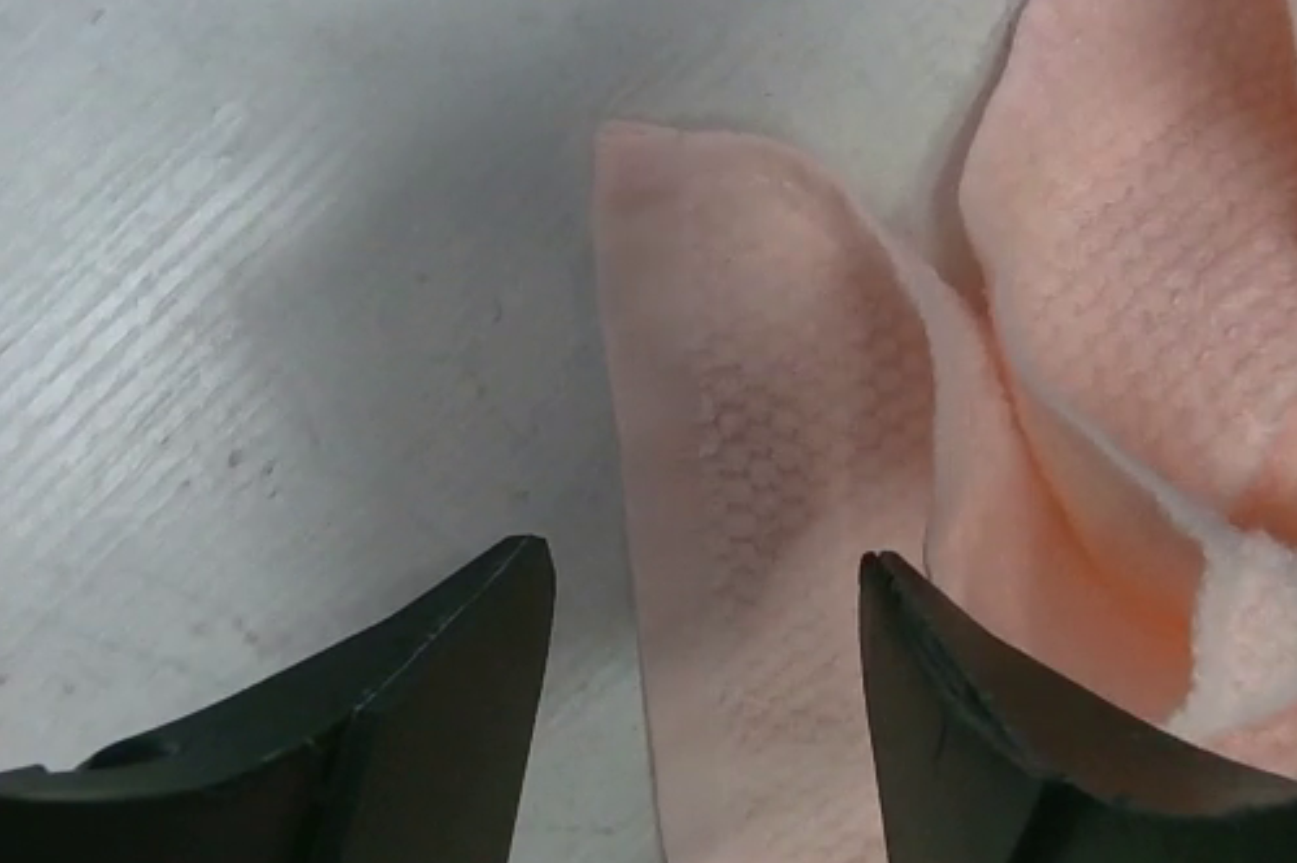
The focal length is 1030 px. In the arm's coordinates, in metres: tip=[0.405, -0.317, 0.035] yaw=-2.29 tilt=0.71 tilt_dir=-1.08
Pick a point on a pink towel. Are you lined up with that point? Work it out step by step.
Pink towel: pixel (1256, 349)
Where the gripper would land, going straight down: (674, 532)
Error right in the picture ≈ 0.093 m
Error up in the picture ≈ 0.029 m
Picture right, in the arm's axes = (cos(yaw), sin(yaw)) = (cos(-2.29), sin(-2.29)) = (-0.659, -0.752)
Picture up, in the arm's axes = (-sin(yaw), cos(yaw)) = (0.752, -0.659)
Move = error right × picture right + error up × picture up = 0.093 × (-0.659, -0.752) + 0.029 × (0.752, -0.659) = (-0.039, -0.089) m
Target = tip + move = (0.405, -0.317) + (-0.039, -0.089) = (0.366, -0.406) m
Length of the move = √((-0.039)² + (-0.089)²) = 0.097 m
Lined up (within 0.02 m)? 0.097 ≥ 0.02, so no
